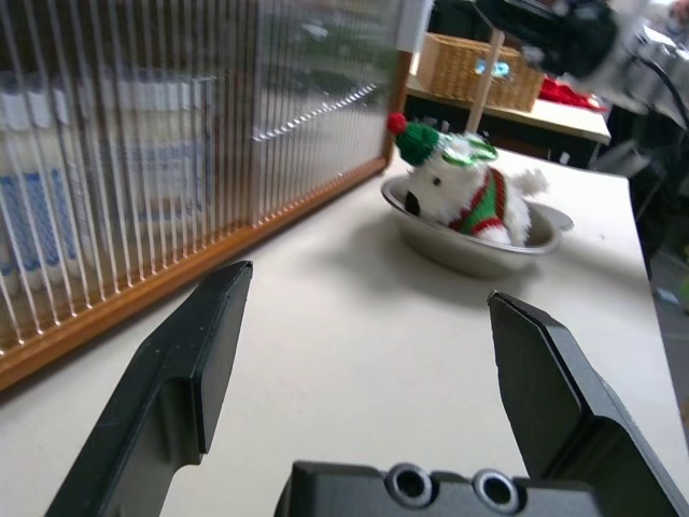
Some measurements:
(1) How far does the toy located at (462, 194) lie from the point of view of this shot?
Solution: 32.5 cm
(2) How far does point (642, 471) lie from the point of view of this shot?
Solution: 6.3 cm
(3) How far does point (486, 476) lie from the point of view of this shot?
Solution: 6.1 cm
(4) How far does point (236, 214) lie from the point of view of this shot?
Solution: 29.9 cm
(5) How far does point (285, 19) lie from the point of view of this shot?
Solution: 26.0 cm
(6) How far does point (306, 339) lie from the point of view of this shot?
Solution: 26.0 cm
